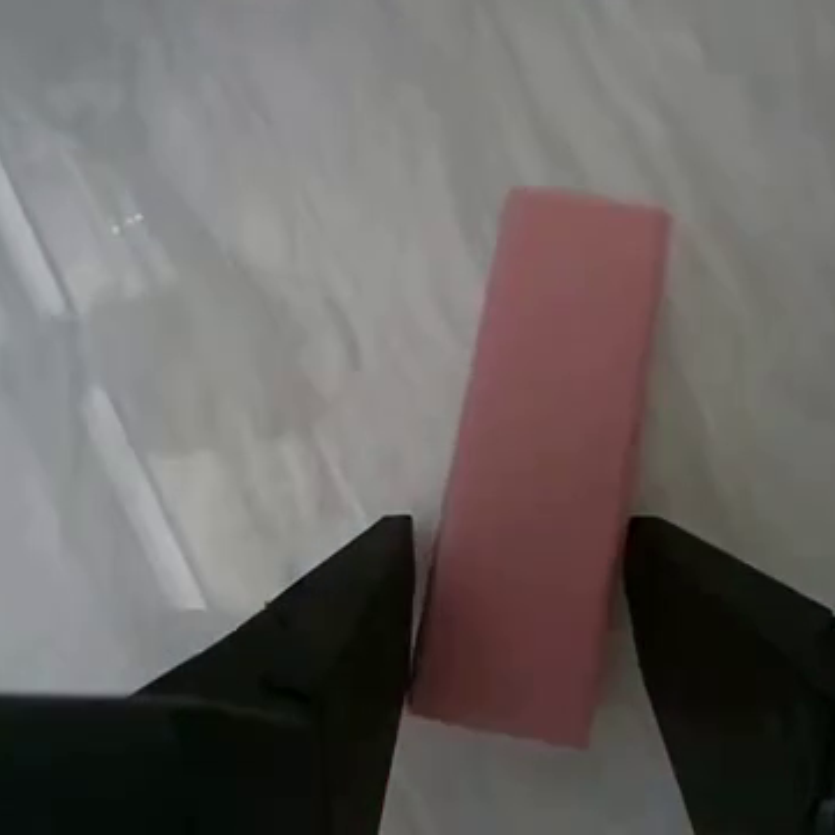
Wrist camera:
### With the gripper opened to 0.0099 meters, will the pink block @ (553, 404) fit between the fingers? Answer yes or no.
No.

